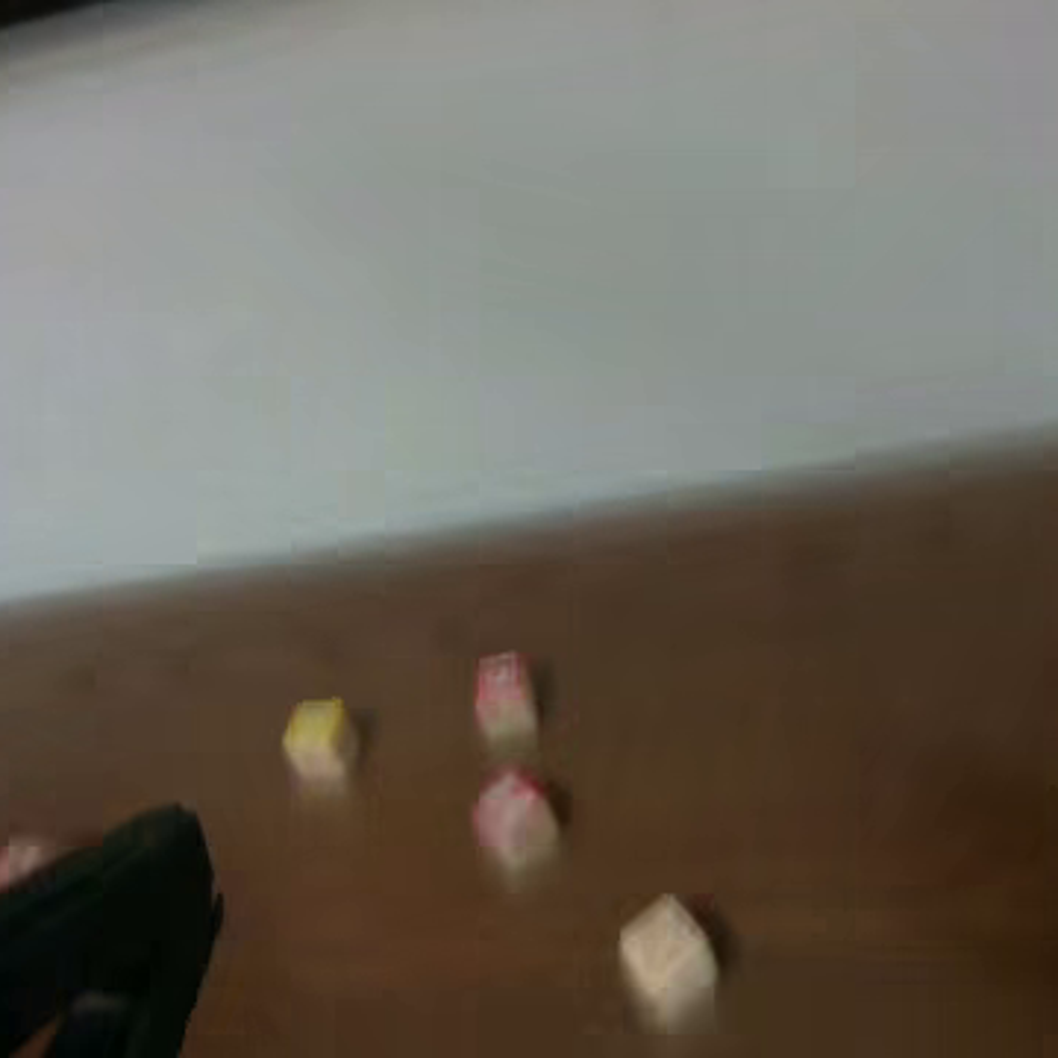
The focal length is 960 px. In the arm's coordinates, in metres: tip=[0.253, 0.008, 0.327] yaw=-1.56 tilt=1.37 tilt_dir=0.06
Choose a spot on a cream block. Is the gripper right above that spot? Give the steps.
Cream block: pixel (665, 956)
Where the gripper would land: below the image
Error right in the image ≈ -0.073 m
Error up in the image ≈ 0.163 m
Image right, in the arm's axes = (cos(yaw), sin(yaw)) = (cos(-1.56), sin(-1.56)) = (0.011, -1.000)
Image up, in the arm's axes = (-sin(yaw), cos(yaw)) = (1.000, 0.011)
Move = error right × image right + error up × image up = -0.073 × (0.011, -1.000) + 0.163 × (1.000, 0.011) = (0.162, 0.075) m
Target = tip + move = (0.253, 0.008) + (0.162, 0.075) = (0.415, 0.083) m
Distance to move = √(0.162² + 0.075²) = 0.179 m
Lined up (within 0.02 m)? 0.179 ≥ 0.02, so no
